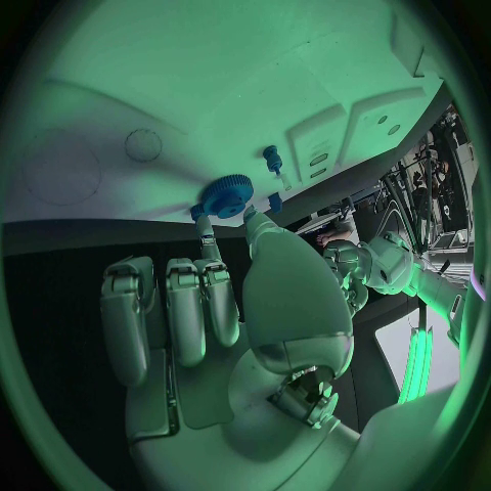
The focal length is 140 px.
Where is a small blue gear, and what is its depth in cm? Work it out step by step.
Pixel: (227, 196)
Edges: (202, 205), (253, 188)
Apparent size = √((253 - 202)² + (205 - 188)²) = 54 px
Physical size ≈ 5.6 cm
Depth = focal length · physical size / apparent size = 140 · 5.6 / 54 = 14.5 cm
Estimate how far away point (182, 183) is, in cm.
11.2
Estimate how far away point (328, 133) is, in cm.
9.3
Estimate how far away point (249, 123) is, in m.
0.078
